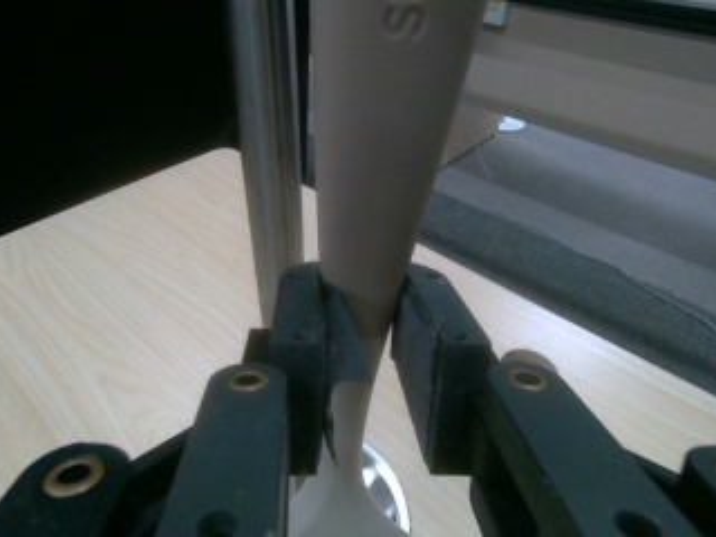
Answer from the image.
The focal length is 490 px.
How far away from the viewer does the surface at (x=215, y=307) sit, in metres? Answer: About 0.480 m.
Depth order question: does the surface at (x=576, y=180) come after the surface at (x=415, y=173) going away from the camera? Yes or no? Answer: Yes.
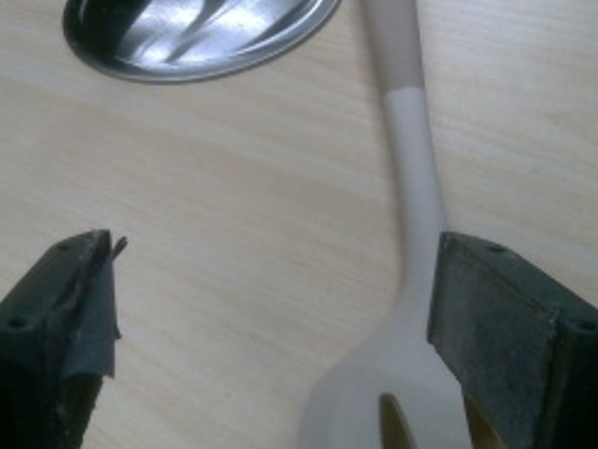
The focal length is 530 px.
How far away from the viewer does the surface at (x=59, y=132) sit, in metres? Answer: About 0.220 m.
Depth order question: does the surface at (x=430, y=440) come after the surface at (x=128, y=281) going away from the camera? Yes or no? Answer: No.
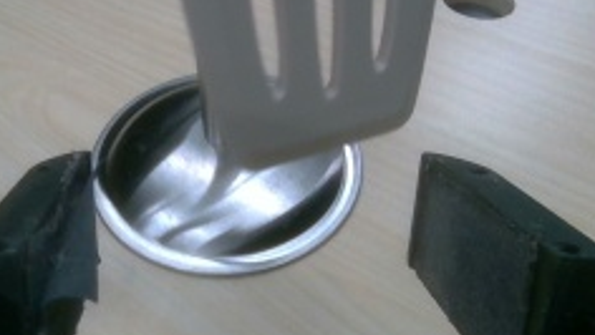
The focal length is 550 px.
How far away from the viewer does the surface at (x=36, y=253) sit, in metres? Answer: About 0.067 m.
Depth order question: does the surface at (x=566, y=280) come after the surface at (x=291, y=21) going away from the camera? Yes or no? Answer: No.
